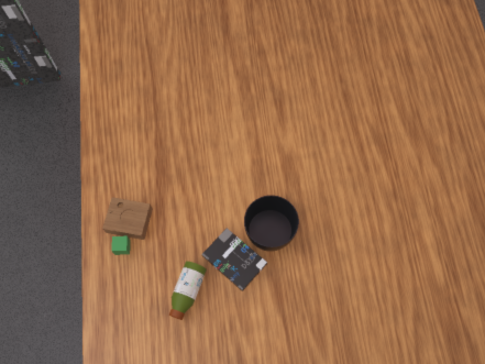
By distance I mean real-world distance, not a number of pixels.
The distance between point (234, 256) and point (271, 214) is 0.129 meters.
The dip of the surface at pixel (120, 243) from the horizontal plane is 1 degree.
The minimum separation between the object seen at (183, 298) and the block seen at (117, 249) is 0.128 meters.
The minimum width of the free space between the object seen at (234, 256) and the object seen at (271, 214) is 0.010 meters.
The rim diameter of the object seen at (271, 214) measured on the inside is 0.112 meters.
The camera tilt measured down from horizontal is 66 degrees.
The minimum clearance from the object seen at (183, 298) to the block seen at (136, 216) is 0.113 meters.
